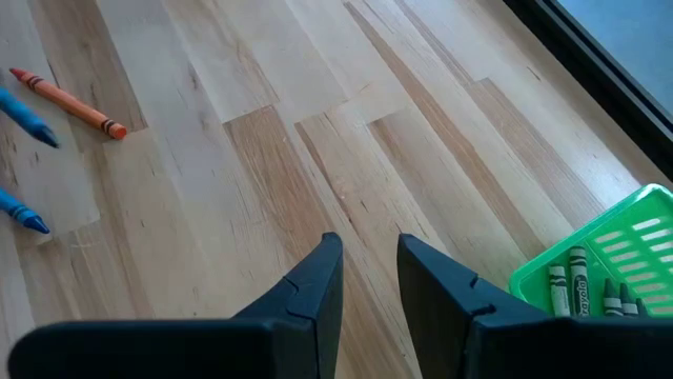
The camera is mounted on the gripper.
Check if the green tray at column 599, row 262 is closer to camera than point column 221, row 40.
yes
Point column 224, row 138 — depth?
The camera is 23.0cm from point column 224, row 138.
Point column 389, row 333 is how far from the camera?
The depth is 19.4cm.
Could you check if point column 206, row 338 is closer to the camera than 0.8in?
no
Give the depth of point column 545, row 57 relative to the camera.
The camera is 29.0cm from point column 545, row 57.
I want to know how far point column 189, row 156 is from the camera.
About 22.2cm from the camera.
